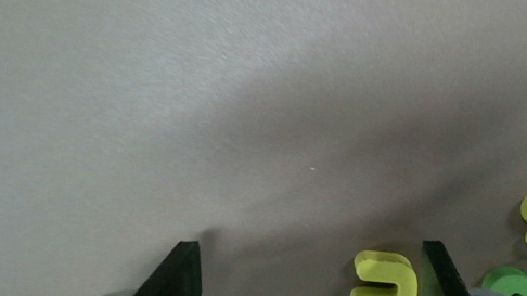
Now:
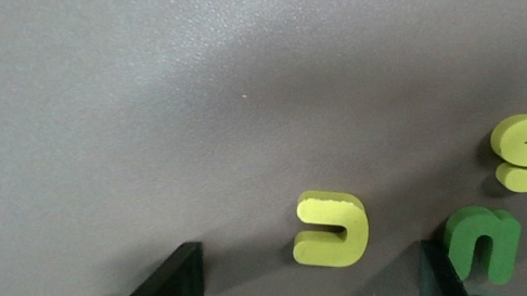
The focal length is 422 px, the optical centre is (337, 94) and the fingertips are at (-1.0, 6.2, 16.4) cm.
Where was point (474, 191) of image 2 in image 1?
[507, 253]
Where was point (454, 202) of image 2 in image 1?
[490, 262]
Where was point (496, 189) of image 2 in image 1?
[526, 252]
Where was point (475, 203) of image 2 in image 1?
[508, 263]
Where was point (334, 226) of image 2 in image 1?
[387, 283]
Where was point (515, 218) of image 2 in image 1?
out of view
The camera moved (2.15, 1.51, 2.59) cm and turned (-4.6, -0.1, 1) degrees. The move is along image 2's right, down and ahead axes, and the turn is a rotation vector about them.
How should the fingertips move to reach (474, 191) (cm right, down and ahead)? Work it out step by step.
In image 1: (507, 253)
Lens distortion: small
With the camera's turn undone = (507, 253) rotated by (4.6, 0.1, -1) degrees = (506, 213)
Parallax in x = 506 - 474 = 32 px
Pixels from centre = 506 - 337 = 169 px
Depth = (focal length * move right - pixels from centre * move ahead) / parallax = (422 * 2.15 - 169 * 2.59) / 32 = (907.3 - 437.71) / 32 = 469.59 / 32 = 14.7 cm
Right of the camera = (x - centre x) * depth / focal length = (474 - 337) * 14.7 / 422 = 4.8 cm
Down from the camera = (y - centre y) * depth / focal length = (191 - 94) * 14.7 / 422 = 3.4 cm
Offset = (right, down, depth) - fingertips = (4.8, 3.4, 14.7) - (-1.0, 6.2, 16.4) = (5.8, -2.8, -1.7) cm
Would the fingertips close on that exact spot? no
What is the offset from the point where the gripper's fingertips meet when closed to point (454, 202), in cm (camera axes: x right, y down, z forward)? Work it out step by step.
In image 1: (490, 262)
Lens distortion: small
With the camera's turn undone = (490, 262) rotated by (4.6, 0.1, -1) degrees = (489, 221)
Parallax in x = 489 - 454 = 35 px
Pixels from centre = 489 - 337 = 152 px
Depth = (focal length * move right - pixels from centre * move ahead) / parallax = (422 * 2.15 - 152 * 2.59) / 35 = (907.3 - 393.68) / 35 = 513.62 / 35 = 14.7 cm
Right of the camera = (x - centre x) * depth / focal length = (454 - 337) * 14.7 / 422 = 4.1 cm
Down from the camera = (y - centre y) * depth / focal length = (202 - 94) * 14.7 / 422 = 3.8 cm
Offset = (right, down, depth) - fingertips = (4.1, 3.8, 14.7) - (-1.0, 6.2, 16.4) = (5.1, -2.4, -1.7) cm
Would the fingertips close on that exact spot? no
